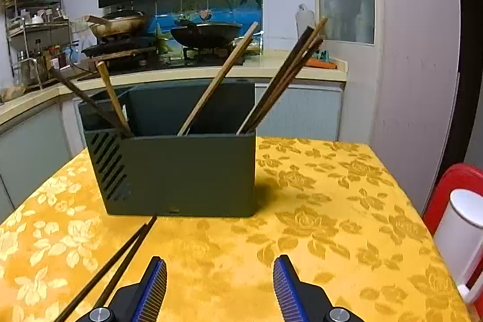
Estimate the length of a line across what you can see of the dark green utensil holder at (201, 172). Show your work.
True size ~ 16.9 cm
Edges: (167, 82), (167, 215)
Apparent size = 215 - 82 = 133 px
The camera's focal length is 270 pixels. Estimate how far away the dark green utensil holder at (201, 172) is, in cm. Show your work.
Distance from the camera = focal length * true size / apparent size = 270 * 16.9 / 133 = 34.3 cm
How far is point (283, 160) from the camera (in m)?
0.488
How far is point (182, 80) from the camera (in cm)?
93.9
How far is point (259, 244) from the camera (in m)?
0.308
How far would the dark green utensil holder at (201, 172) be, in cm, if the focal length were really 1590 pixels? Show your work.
Distance from the camera = focal length * true size / apparent size = 1590 * 16.9 / 133 = 202.0 cm
